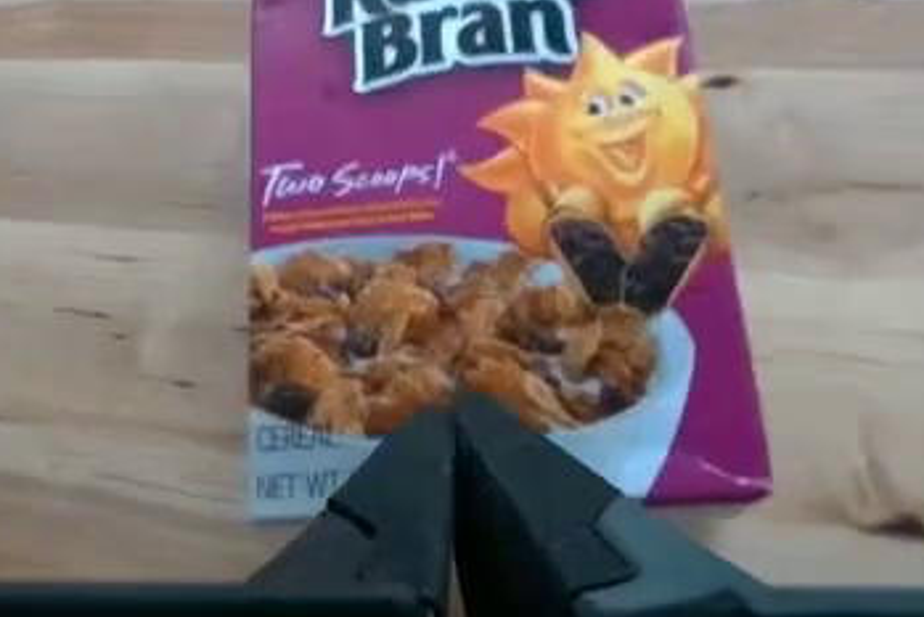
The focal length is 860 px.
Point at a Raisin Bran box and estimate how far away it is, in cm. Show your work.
Location: (493, 244)
Edges: (251, 171), (712, 154)
Size in the image = sqrt((712 - 251)^2 + (171 - 154)^2) = 461 px
Physical size: about 7.2 cm
Depth = focal length * physical size / size in the image = 860 * 7.2 / 461 = 13.4 cm
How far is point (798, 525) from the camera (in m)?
0.148
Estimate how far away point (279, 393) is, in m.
0.127
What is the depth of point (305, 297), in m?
0.132
